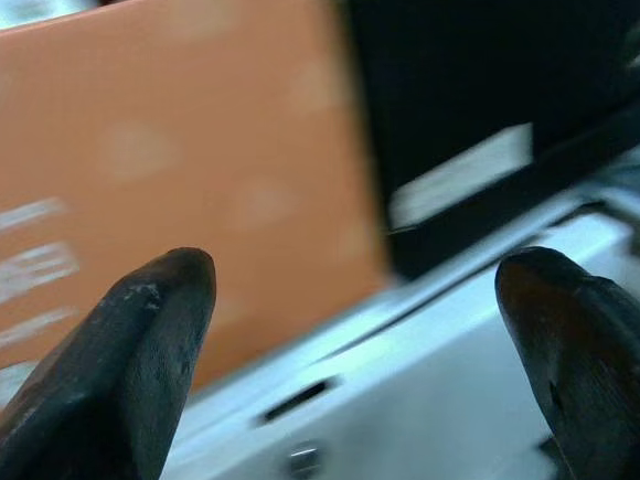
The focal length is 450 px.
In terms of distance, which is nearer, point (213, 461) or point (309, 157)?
point (309, 157)

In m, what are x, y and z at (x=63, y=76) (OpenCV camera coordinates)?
(-0.065, -0.042, 0.116)

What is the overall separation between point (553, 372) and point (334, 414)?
0.428 ft

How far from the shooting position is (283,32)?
133mm

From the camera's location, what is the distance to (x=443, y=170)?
0.607 feet

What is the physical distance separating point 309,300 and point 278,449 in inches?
2.56

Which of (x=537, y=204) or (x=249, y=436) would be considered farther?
(x=537, y=204)

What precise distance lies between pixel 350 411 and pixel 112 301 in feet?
0.492

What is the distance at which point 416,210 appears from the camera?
18.8 cm

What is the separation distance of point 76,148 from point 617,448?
13.6 cm

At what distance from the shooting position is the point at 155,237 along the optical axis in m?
0.142

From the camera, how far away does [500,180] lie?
0.670ft

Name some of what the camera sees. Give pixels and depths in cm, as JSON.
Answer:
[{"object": "orange cardboard box", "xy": [172, 167], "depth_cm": 13.6}, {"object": "white boxes", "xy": [437, 353], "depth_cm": 20.4}]

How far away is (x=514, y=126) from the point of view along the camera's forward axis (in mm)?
192

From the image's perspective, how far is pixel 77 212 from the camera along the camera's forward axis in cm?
13.0

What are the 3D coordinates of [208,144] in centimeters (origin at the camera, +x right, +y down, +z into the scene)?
(-3.4, -2.9, 13.7)

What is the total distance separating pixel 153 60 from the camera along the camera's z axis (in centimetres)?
12.2

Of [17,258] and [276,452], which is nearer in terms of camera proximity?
[17,258]
